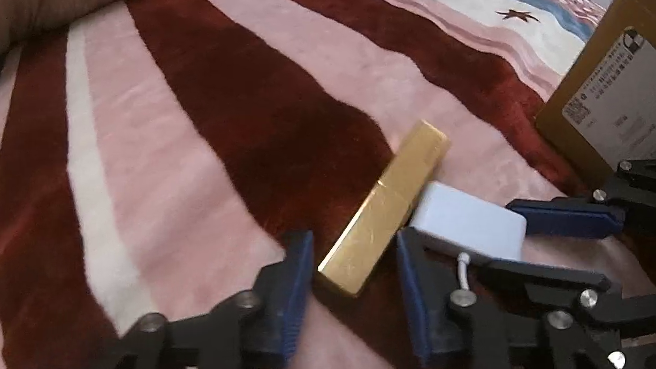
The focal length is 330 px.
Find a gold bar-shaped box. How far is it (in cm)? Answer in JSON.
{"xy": [351, 259], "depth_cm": 11.2}
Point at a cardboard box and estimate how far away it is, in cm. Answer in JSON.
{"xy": [627, 68], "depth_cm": 12.4}
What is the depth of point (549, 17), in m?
0.34
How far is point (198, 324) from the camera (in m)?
0.07
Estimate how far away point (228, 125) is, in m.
0.16
